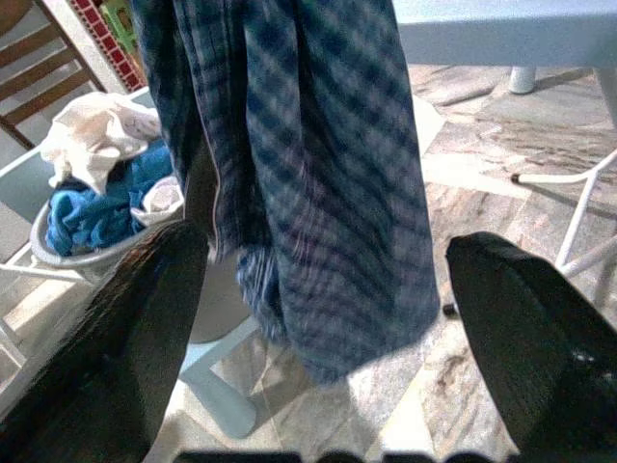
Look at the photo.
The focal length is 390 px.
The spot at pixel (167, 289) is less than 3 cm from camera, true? No.
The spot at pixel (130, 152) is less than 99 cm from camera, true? Yes.
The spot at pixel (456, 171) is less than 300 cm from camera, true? Yes.
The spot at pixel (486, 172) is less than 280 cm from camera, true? Yes.
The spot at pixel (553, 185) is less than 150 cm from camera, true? Yes.
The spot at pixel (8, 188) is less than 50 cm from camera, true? No.
